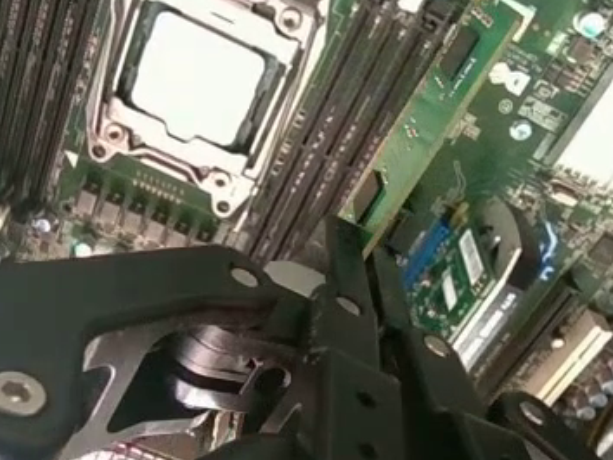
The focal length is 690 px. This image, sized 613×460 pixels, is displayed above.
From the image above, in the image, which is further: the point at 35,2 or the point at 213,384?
the point at 35,2

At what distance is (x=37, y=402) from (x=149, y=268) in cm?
3.6

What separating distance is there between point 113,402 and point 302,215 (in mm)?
196

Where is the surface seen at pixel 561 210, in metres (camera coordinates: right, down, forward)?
(0.106, -0.008, 0.286)

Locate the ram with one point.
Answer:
(442, 104)

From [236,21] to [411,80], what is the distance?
0.224 feet

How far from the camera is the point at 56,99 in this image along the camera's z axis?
0.277 metres

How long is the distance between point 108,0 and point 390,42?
10.6 cm

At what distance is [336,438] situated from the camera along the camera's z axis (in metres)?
0.083

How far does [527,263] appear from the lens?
224mm

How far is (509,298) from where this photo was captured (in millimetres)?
226

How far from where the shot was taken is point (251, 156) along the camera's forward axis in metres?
0.282

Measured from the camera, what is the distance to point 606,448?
318 millimetres

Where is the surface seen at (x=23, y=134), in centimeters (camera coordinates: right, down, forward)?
(-11.7, -3.9, 28.6)

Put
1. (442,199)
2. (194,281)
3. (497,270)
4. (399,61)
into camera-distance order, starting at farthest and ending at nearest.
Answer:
1. (442,199)
2. (399,61)
3. (497,270)
4. (194,281)

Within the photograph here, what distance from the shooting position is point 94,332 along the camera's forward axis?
3.48 inches

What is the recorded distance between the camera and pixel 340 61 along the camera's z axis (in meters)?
0.262

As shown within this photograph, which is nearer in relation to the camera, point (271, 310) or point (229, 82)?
point (271, 310)
